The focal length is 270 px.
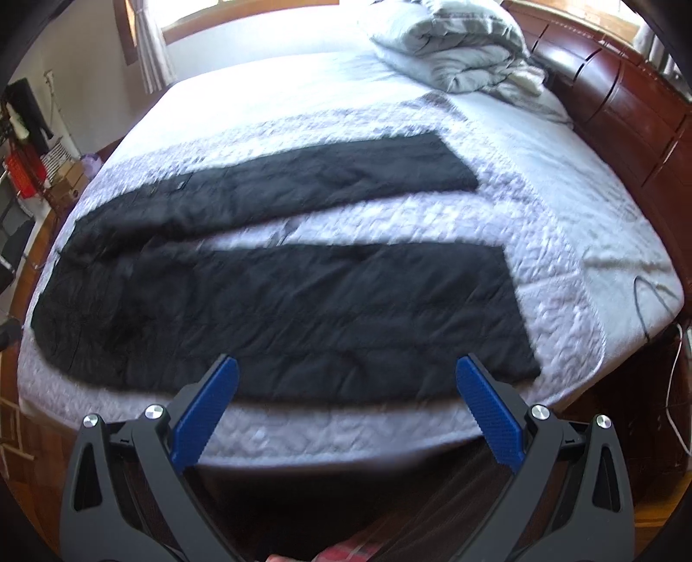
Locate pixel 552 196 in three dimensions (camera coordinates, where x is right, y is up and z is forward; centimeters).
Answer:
(44.2, 19.0, 42.3)

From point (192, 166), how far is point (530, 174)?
0.791 m

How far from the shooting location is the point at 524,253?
34.7cm

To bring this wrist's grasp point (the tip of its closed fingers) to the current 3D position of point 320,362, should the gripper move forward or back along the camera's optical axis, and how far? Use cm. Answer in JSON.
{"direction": "forward", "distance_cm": 15.0}

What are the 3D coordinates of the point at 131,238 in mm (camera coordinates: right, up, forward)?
(-399, 84, 361)

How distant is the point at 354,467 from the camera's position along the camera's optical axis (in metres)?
0.236

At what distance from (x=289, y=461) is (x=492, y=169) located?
0.603m

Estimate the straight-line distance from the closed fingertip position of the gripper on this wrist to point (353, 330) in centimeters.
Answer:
16.6

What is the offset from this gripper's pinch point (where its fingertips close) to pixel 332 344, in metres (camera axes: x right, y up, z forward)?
(-0.019, -0.030, 0.159)

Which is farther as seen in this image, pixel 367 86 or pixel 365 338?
pixel 367 86

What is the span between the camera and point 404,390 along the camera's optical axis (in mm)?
259

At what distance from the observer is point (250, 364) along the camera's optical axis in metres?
0.280

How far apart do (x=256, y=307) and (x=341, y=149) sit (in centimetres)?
35.8

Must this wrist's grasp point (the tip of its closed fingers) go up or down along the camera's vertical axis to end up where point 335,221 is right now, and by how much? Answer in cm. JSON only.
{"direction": "up", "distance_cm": 13.1}

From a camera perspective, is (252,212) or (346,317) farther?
(252,212)

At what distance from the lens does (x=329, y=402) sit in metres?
0.262

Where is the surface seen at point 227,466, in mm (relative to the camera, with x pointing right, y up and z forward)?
(-137, -207, 225)

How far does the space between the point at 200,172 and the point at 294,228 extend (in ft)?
1.014

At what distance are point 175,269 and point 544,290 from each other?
552 millimetres

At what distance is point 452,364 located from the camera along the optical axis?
267mm

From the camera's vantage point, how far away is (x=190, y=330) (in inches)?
11.82

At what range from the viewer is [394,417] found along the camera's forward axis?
0.254 m

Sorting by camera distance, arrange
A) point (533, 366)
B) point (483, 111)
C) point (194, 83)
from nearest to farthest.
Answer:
point (533, 366)
point (483, 111)
point (194, 83)

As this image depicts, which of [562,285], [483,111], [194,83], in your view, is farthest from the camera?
[194,83]

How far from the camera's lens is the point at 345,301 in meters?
0.312

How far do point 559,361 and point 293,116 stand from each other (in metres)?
0.809

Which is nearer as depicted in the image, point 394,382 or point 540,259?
point 394,382
